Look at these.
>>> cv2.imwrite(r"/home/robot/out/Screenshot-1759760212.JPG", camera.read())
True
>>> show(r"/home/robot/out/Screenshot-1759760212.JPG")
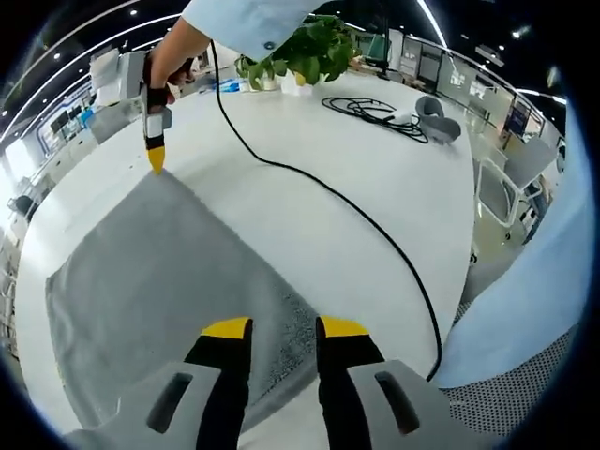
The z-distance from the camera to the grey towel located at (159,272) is 174 mm.
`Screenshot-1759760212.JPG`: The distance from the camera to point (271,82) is 569 mm.
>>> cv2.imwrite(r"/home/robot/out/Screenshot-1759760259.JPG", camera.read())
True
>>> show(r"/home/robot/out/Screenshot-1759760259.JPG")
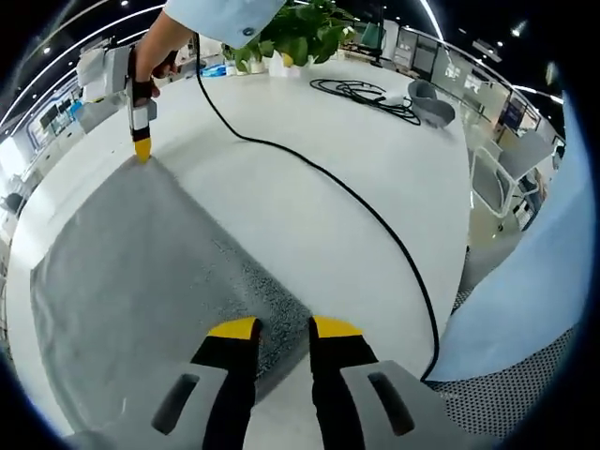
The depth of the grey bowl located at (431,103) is 310 mm.
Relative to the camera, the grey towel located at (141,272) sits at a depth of 139 mm.
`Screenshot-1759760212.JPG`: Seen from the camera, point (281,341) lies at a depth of 140 mm.
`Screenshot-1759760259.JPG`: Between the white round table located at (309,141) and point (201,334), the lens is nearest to point (201,334).
